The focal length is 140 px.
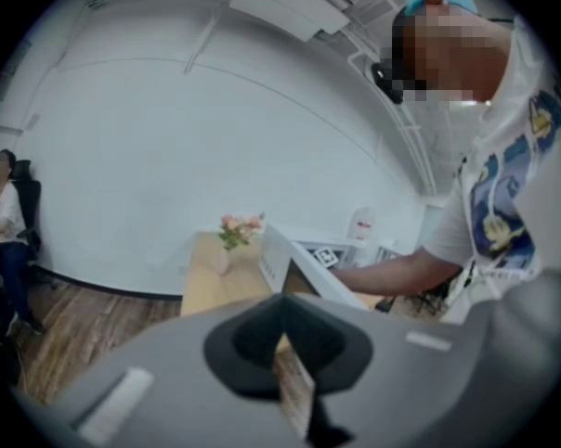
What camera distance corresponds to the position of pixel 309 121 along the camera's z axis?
1.248 m

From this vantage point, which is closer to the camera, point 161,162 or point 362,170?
point 161,162

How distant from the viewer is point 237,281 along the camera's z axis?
0.557 meters

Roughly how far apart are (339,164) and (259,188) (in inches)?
41.29

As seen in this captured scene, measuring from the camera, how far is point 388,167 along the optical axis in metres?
2.134

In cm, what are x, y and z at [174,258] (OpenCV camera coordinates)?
(-88.5, 28.6, 98.7)

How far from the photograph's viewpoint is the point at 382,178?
2.082m

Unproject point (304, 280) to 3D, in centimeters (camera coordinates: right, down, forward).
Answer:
(5.8, 14.0, 32.7)

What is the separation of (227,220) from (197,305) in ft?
1.026

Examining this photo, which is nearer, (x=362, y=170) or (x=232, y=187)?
(x=232, y=187)

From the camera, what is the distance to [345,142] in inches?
60.00

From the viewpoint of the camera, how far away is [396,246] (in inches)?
108.57

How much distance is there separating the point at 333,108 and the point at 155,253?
235.6cm

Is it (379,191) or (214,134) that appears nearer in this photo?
(214,134)

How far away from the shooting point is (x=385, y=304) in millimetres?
1071

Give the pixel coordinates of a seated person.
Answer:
(2,219)

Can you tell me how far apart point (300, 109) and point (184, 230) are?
61.07 inches

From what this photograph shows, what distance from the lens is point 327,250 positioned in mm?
485
